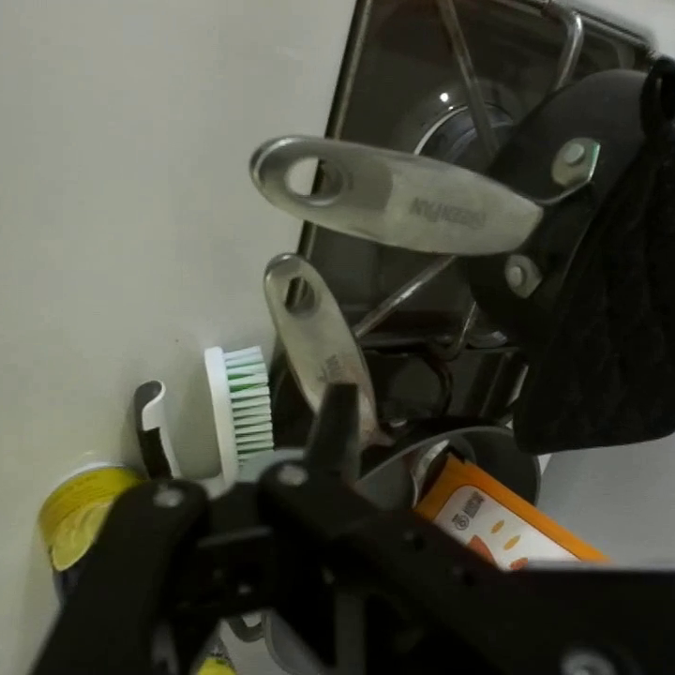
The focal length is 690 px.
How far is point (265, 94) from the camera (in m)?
0.313
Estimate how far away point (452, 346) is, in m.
0.432
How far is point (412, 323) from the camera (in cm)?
44.5
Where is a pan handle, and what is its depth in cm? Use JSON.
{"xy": [319, 328], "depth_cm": 25.5}
